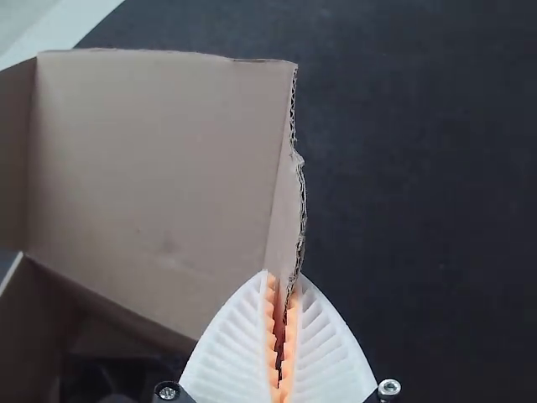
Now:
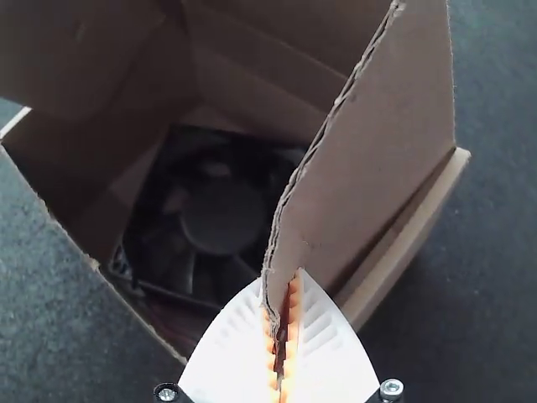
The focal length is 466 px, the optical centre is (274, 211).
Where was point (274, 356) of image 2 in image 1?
moved
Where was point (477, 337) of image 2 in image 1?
out of view
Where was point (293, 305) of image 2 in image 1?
moved
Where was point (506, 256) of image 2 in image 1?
out of view
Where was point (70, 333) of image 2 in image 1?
out of view
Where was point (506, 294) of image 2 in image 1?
out of view
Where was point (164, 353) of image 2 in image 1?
out of view
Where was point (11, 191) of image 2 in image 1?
out of view
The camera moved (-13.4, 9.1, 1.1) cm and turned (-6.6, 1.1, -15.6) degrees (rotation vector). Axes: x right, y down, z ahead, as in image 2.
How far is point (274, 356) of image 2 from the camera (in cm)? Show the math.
Same point in image 1: it moved, so can't triangulate
Depth by eye ≈ 11.4 cm
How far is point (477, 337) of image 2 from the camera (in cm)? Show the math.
Same point in image 1: out of view, so can't triangulate
Depth by eye ≈ 22.1 cm
